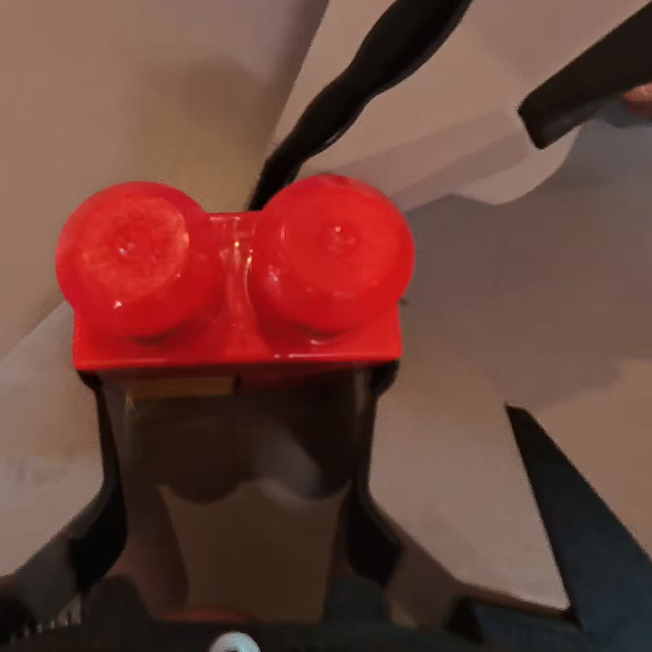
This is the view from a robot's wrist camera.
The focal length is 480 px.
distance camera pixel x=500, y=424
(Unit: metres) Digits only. 0.092
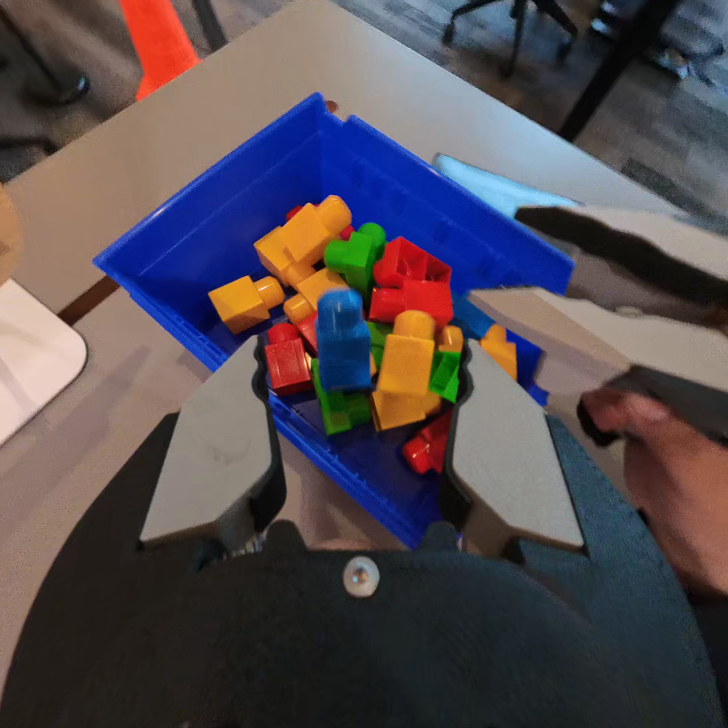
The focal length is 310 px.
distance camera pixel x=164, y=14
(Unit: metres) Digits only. 1.114
